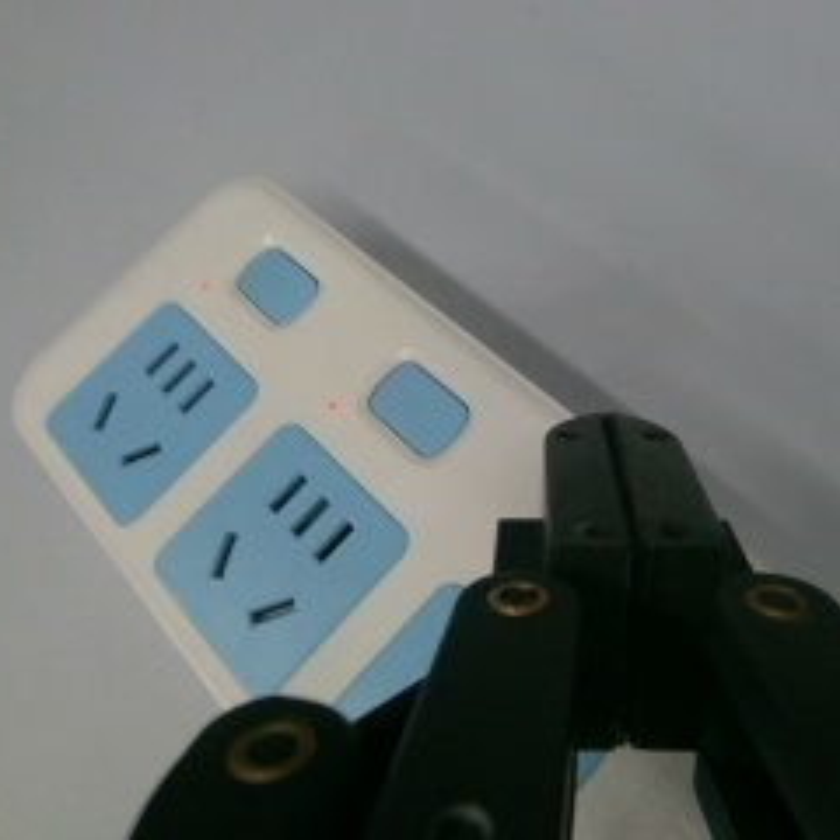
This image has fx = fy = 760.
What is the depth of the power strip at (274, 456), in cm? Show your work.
Real size: about 6.8 cm
Edges: (156, 611), (406, 287)
Apparent size = sqrt((406 - 156)^2 + (611 - 287)^2) = 409 px
Distance = focal length * real size / apparent size = 760 * 6.8 / 409 = 12.6 cm
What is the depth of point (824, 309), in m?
0.144
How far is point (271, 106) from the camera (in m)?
0.204
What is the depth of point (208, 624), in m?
0.119
